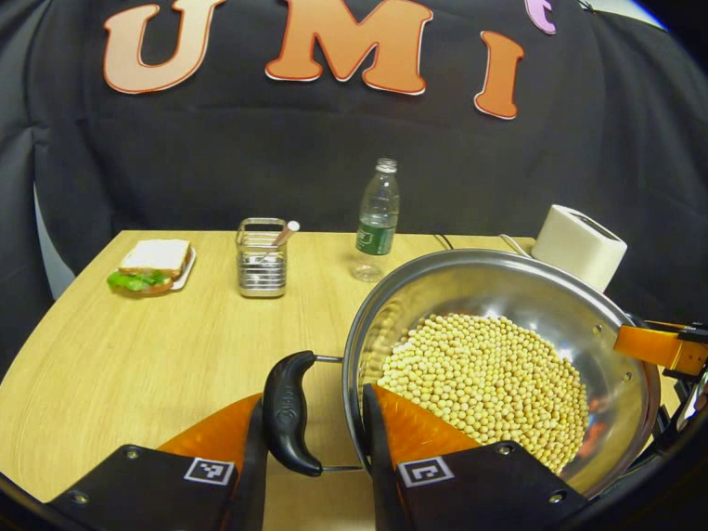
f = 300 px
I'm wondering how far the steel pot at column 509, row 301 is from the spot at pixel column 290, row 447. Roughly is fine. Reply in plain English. The spot at pixel column 290, row 447 and the steel pot at column 509, row 301 are 25 cm apart.
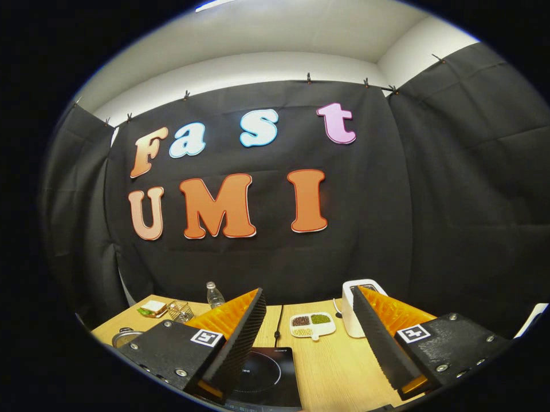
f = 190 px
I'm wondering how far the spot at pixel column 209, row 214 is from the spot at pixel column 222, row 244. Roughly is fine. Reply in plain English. The spot at pixel column 222, row 244 and the spot at pixel column 209, row 214 are 17 cm apart.
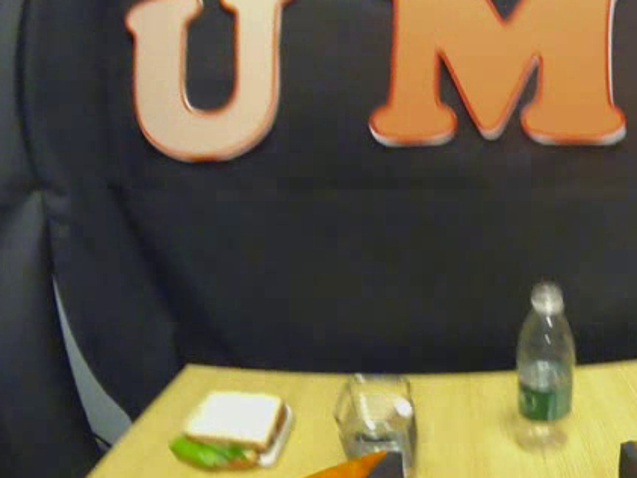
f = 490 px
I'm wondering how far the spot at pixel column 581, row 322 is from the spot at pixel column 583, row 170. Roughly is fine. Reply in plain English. The spot at pixel column 583, row 170 and the spot at pixel column 581, row 322 are 28 cm apart.
